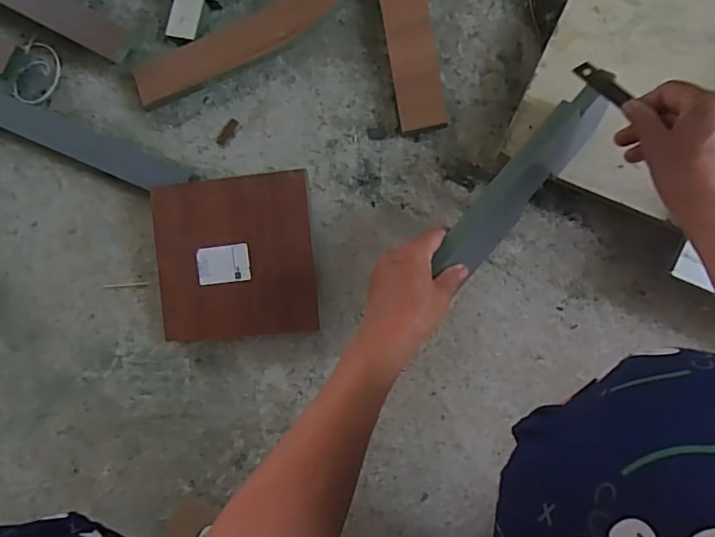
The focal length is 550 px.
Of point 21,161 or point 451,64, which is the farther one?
point 21,161

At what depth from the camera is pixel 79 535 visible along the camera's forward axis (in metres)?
0.313

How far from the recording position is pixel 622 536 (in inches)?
8.09

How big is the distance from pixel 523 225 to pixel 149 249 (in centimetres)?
42.1

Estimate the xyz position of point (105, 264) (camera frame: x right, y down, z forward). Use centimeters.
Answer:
(-29.4, -0.5, 64.8)

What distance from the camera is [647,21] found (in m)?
0.538

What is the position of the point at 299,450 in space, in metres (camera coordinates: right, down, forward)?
(-0.037, 0.116, 0.353)

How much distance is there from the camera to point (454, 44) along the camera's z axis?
60.1cm

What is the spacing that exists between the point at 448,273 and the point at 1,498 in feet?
1.915

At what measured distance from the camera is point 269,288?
60.7cm

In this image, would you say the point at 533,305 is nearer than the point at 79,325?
Yes

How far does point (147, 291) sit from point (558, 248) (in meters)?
0.460

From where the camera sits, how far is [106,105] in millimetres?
655

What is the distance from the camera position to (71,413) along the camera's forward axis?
2.126ft

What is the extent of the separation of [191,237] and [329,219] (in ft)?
0.497

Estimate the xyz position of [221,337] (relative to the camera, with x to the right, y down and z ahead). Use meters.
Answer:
(-0.151, 0.076, 0.614)

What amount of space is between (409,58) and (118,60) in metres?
0.330

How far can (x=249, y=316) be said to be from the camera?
1.998ft

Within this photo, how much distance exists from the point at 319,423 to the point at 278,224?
0.283m

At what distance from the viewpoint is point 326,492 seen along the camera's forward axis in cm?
34.4

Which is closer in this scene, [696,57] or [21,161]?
[696,57]
